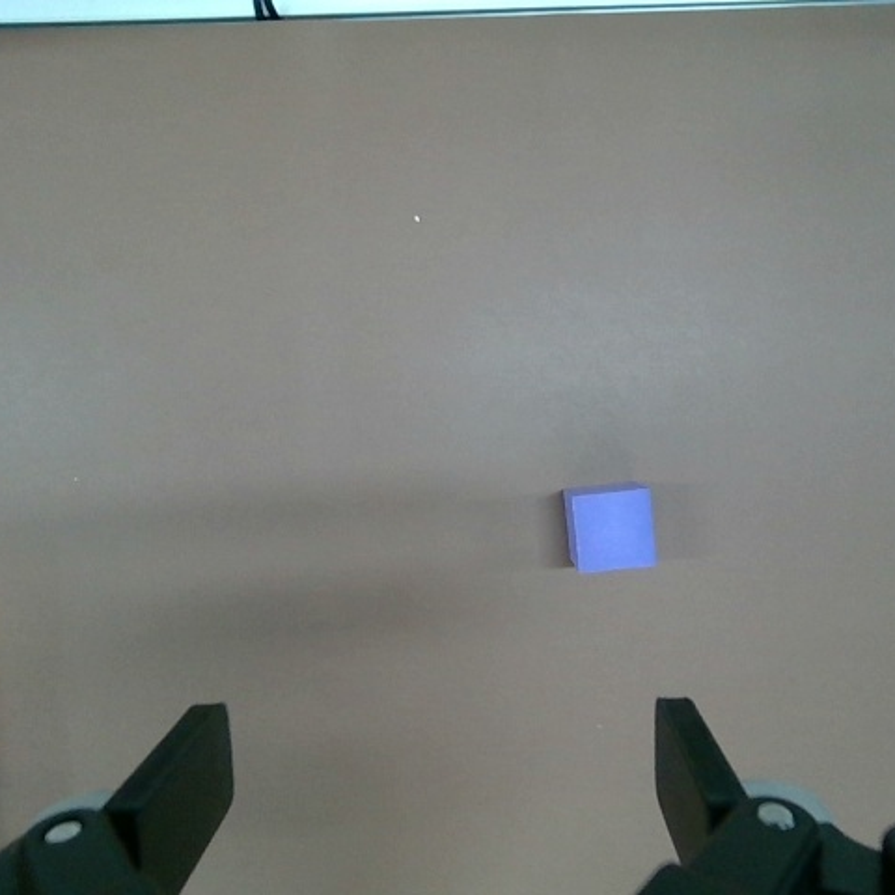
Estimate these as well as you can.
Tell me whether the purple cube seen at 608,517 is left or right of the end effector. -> Right.
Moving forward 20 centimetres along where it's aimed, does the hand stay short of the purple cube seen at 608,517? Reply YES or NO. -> YES.
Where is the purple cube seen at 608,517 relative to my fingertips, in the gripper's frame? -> Right: 10.3 centimetres, down: 3.5 centimetres and forward: 38.0 centimetres.
